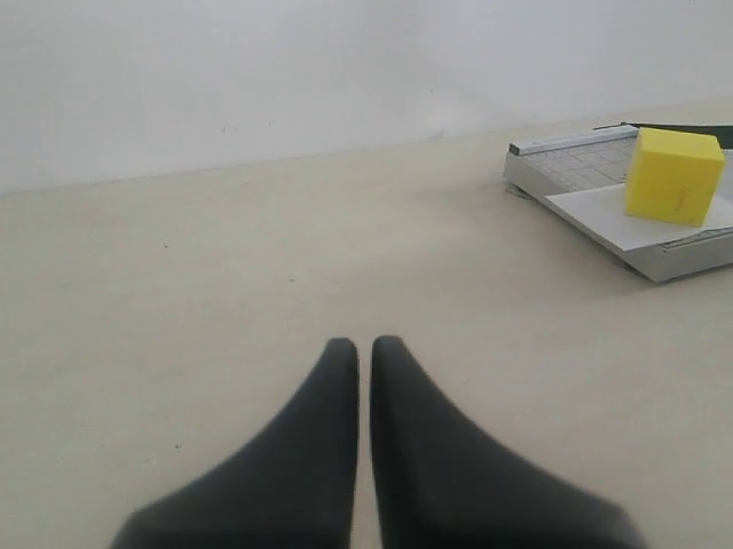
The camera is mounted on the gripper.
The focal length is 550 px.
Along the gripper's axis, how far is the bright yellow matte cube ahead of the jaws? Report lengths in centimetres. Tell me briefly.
34.2 cm ahead.

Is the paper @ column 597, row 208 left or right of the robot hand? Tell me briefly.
Right, I think.

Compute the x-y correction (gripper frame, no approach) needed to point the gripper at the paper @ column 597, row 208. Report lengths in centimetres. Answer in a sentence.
It's 21.9 cm to the right and 6.9 cm down in the gripper's frame.

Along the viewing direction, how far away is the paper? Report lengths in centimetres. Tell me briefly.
Roughly 49.7 cm.

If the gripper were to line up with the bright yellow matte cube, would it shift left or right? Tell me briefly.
Right, I think.

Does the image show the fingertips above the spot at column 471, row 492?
Yes.

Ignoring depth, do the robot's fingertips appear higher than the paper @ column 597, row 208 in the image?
No.

